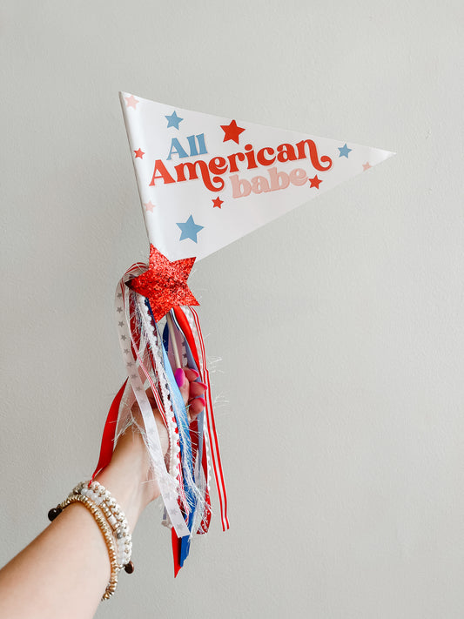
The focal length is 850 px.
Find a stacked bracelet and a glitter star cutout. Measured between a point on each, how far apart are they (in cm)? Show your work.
Stacked bracelet: pixel (106, 526), depth ≈ 54.5 cm
Glitter star cutout: pixel (164, 283), depth ≈ 57.0 cm
Gap across the image ≈ 16.1 cm
Depth gap = 57.0 − 54.5 = 2.5 cm
Straight-line distance = √(gap across the image² + depth gap²) = √(16.1² + 2.5²) = 16.3 cm
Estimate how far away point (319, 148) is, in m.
0.588
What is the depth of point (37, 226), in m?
0.647
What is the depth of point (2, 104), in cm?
64.0
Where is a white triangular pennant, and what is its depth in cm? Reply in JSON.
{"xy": [226, 173], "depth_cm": 58.9}
